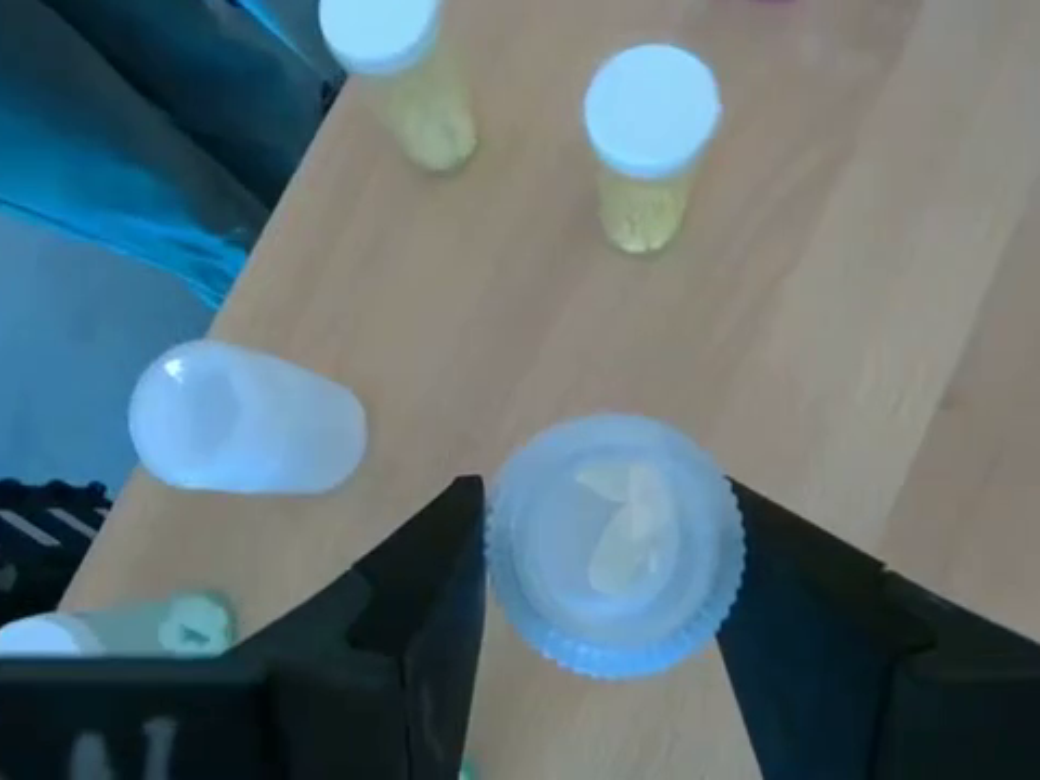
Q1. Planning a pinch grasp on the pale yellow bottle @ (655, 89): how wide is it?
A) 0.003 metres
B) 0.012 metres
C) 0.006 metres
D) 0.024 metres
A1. D

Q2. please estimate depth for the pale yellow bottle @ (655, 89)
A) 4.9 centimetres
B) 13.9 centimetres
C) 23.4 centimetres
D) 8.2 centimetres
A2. B

